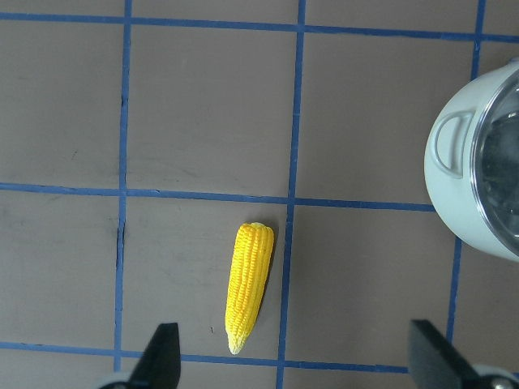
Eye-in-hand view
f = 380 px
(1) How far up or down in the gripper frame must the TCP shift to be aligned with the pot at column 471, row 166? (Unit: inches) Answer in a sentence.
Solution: The up/down offset of the pot at column 471, row 166 from the tool axis, in the end effector's frame, is 2.5 in up.
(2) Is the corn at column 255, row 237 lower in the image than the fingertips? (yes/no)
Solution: No.
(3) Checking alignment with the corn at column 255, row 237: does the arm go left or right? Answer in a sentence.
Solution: Relative to the end effector, the corn at column 255, row 237 falls on the left.
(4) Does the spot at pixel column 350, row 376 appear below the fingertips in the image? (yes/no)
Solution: Yes.
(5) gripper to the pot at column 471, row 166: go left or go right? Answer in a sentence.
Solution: To bring the tool in line with the pot at column 471, row 166, nudge it right.
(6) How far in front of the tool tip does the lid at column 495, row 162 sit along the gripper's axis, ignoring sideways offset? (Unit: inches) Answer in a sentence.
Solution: The approach depth from the fingertips to the lid at column 495, row 162 is about 13.2 in.
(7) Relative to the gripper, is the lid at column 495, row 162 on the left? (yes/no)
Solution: no
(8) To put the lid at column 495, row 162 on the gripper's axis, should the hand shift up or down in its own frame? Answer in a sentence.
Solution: For pointing at the lid at column 495, row 162, the required vertical shift in the gripper's frame is up.
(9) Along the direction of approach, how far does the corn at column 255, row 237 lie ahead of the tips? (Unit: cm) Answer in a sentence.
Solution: In the pointing direction, the distance still to close between the jaws and the corn at column 255, row 237 is 32.8 cm.
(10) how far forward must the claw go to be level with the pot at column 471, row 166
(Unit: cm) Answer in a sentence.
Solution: The along-axis distance from the fingertips to the pot at column 471, row 166 works out to 23.5 cm.
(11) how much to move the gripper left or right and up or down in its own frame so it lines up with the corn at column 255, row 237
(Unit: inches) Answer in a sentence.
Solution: Aligning the claw with the corn at column 255, row 237 in the end effector's frame takes 0.8 in left and 1.2 in down.
